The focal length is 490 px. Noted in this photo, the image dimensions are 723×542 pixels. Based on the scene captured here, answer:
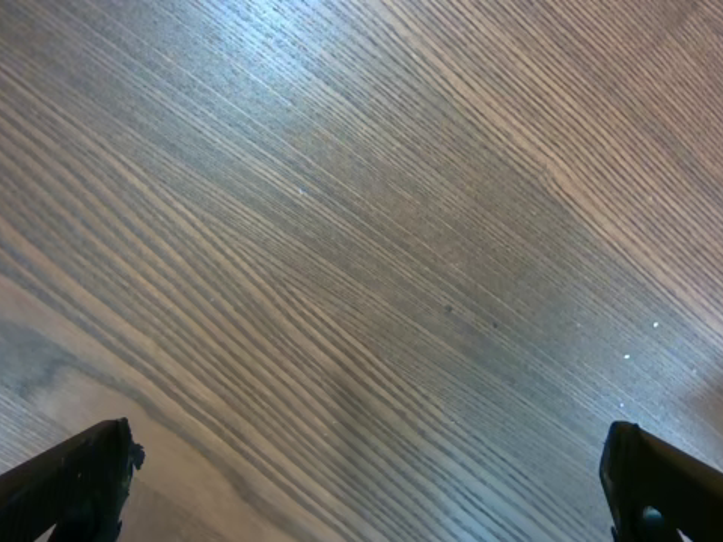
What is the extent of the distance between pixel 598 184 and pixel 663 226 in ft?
0.132

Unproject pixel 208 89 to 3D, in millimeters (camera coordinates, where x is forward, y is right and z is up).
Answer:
(235, -73, 87)

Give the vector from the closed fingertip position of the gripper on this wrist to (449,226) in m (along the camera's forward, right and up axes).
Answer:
(0.150, 0.043, 0.056)

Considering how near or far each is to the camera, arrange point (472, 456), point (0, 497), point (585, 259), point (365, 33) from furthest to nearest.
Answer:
point (472, 456) > point (585, 259) > point (365, 33) > point (0, 497)

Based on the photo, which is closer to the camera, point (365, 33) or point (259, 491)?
point (365, 33)

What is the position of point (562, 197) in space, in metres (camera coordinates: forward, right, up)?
(0.239, 0.099, 0.036)

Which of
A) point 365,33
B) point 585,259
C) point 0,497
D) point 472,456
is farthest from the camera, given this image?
point 472,456

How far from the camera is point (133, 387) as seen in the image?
10.86 inches

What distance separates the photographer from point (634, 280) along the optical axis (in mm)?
247

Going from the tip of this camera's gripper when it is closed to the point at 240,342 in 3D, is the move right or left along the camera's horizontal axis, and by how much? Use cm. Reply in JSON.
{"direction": "left", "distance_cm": 6.6}

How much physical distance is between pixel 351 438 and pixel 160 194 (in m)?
0.167

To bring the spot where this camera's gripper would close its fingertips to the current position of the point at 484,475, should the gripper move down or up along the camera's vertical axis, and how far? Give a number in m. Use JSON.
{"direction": "down", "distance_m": 0.084}

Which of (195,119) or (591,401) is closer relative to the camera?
(195,119)

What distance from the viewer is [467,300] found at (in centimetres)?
25.4

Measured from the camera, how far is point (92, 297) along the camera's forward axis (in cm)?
26.4

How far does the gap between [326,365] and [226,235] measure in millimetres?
87

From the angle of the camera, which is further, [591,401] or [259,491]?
[259,491]

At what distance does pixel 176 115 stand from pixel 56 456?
198mm

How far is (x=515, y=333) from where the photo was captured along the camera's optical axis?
0.843 feet

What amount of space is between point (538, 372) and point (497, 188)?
10.2 centimetres

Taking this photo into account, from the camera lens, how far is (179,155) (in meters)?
0.243

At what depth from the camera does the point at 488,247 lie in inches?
9.71

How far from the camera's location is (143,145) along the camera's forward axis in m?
0.243

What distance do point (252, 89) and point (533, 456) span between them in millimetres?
248

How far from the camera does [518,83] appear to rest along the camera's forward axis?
0.227m

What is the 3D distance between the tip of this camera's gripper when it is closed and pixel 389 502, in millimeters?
217

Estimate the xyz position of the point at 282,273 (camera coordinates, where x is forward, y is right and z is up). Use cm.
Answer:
(25.5, -4.1, -0.1)
